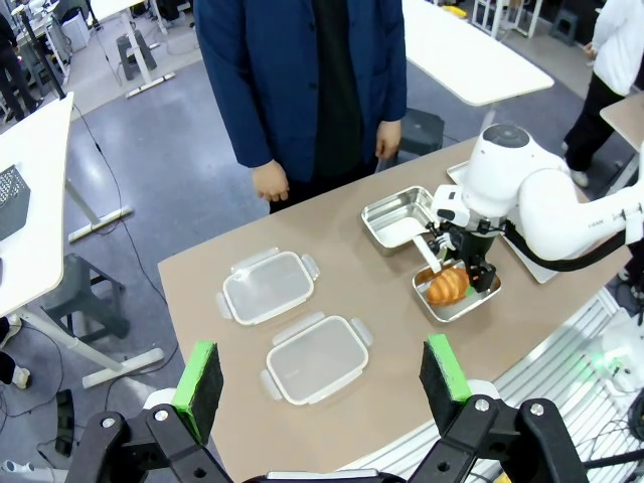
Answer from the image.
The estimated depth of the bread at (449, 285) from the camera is 0.681m.
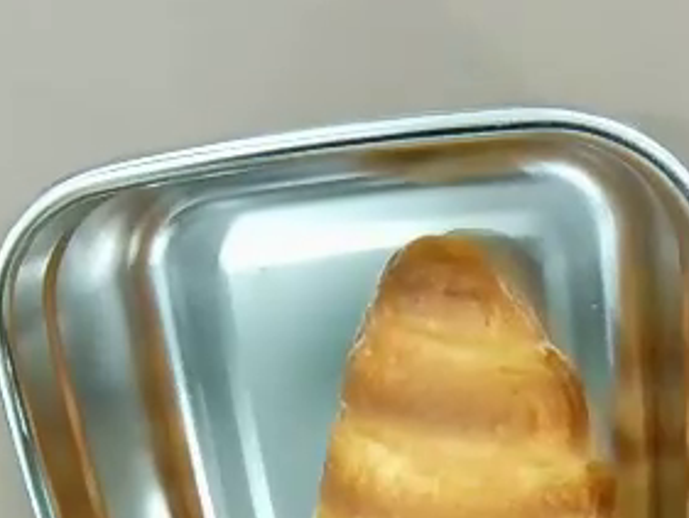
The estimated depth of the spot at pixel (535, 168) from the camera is 0.179m.
